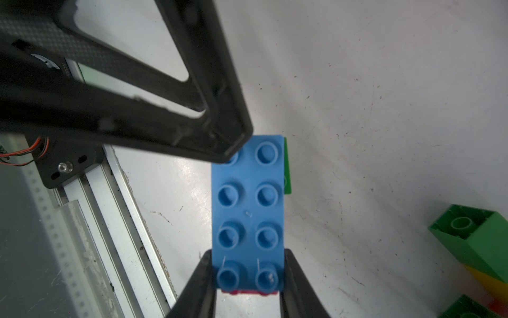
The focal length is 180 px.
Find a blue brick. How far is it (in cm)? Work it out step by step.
Location: (247, 180)
Edges: (212, 214), (283, 214)
Span in pixels = 283 − 212 = 71 px
Actual span ≈ 3.1 cm
Depth = focal length × actual span ÷ span in pixels = 180 × 3.1 ÷ 71 = 7.9 cm
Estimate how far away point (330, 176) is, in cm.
17.5
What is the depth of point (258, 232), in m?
0.073
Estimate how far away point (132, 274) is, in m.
0.188
